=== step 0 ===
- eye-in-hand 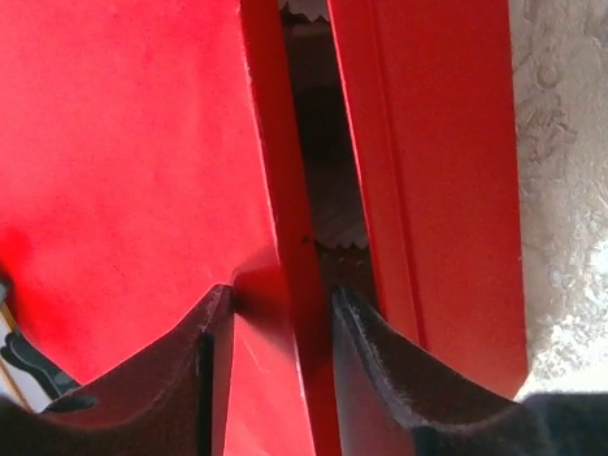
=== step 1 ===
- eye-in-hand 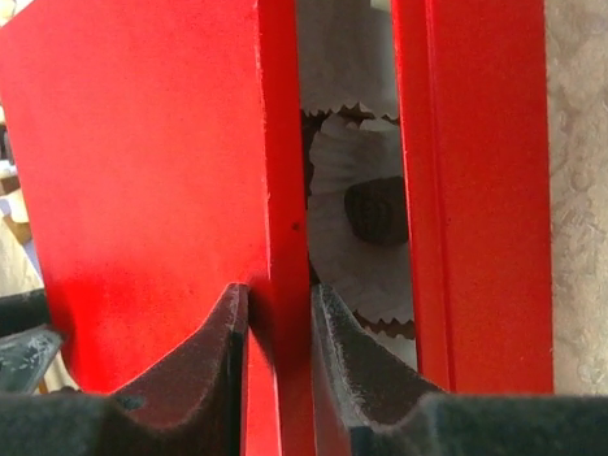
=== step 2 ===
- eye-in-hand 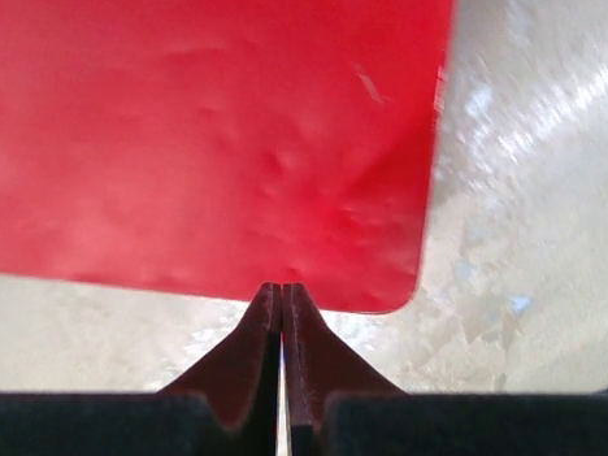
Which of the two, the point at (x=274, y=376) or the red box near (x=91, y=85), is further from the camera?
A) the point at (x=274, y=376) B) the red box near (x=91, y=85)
B) the red box near (x=91, y=85)
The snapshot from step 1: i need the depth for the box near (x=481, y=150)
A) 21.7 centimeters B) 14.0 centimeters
B) 14.0 centimeters
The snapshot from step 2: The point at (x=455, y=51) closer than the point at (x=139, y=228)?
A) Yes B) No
B) No
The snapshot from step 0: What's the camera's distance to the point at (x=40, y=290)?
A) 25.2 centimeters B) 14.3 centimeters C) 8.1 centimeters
A) 25.2 centimeters
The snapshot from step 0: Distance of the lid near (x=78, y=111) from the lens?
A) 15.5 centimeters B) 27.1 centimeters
A) 15.5 centimeters
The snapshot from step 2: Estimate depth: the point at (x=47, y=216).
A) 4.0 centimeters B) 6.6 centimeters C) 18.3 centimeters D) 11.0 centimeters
C) 18.3 centimeters
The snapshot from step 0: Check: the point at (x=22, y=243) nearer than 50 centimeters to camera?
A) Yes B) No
A) Yes
